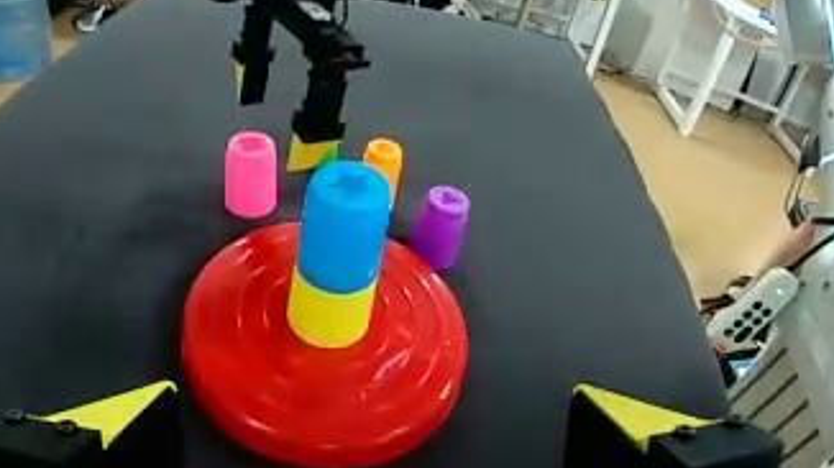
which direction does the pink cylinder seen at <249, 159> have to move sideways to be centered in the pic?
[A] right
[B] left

[A] right

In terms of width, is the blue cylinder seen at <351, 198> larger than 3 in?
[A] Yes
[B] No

[B] No

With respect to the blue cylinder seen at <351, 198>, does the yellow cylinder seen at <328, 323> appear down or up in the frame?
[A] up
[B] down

[B] down

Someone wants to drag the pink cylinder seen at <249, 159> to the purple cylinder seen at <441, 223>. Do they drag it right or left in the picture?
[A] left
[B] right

[B] right

